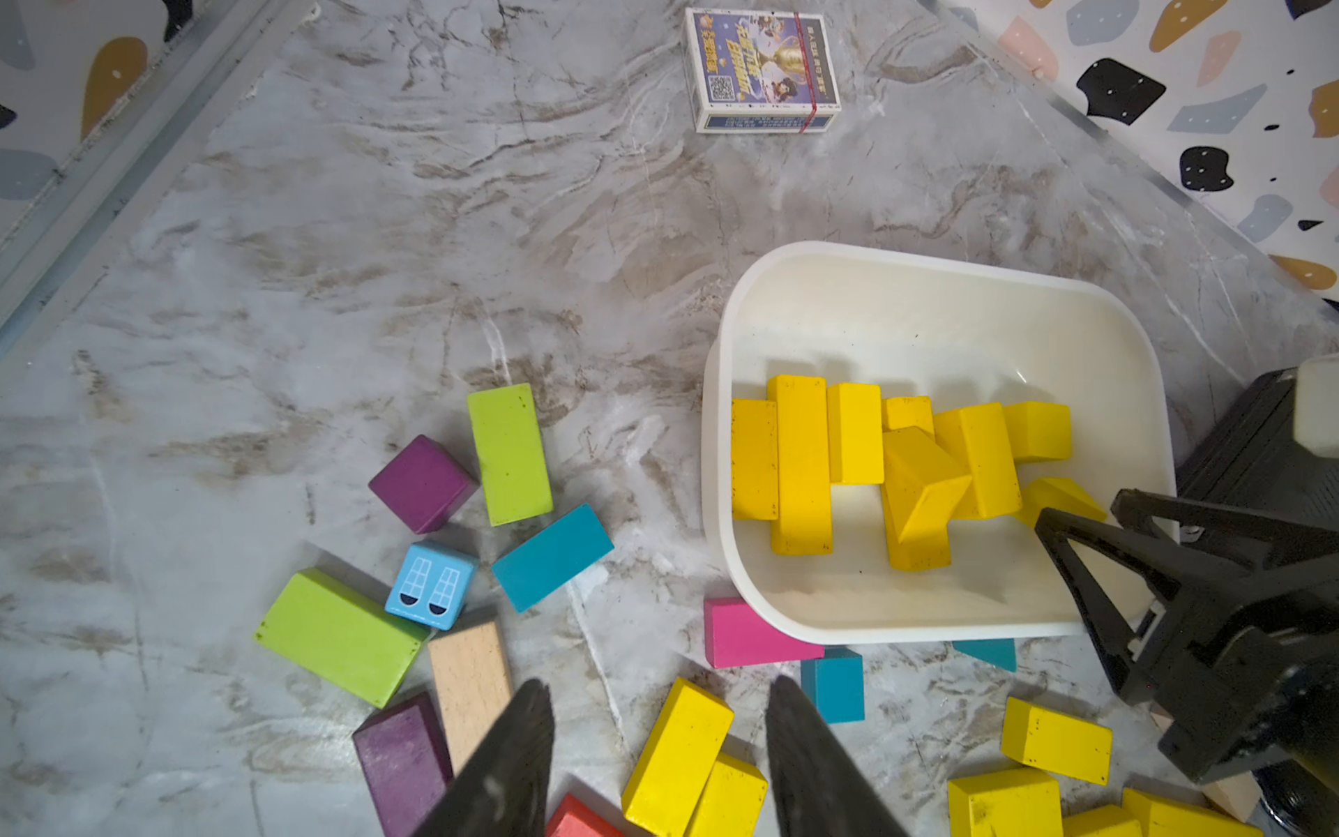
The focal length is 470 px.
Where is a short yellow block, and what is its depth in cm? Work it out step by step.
Pixel: (853, 399)
Opposite edges: (853, 383), (857, 484)
Size in the image = √((857 − 853)² + (484 − 383)²) = 101 px
Physical size ≈ 4.9 cm
Distance = focal length × physical size ÷ size in the image = 470 × 4.9 ÷ 101 = 22.8 cm
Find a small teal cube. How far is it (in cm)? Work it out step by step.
Pixel: (429, 588)
Opposite edges: (399, 573), (464, 596)
Size in the image = √((464 − 399)² + (596 − 573)²) = 69 px
Physical size ≈ 2.8 cm
Distance = focal length × physical size ÷ size in the image = 470 × 2.8 ÷ 69 = 19.1 cm
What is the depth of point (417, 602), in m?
0.200
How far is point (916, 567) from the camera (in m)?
0.250
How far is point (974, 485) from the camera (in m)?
0.249
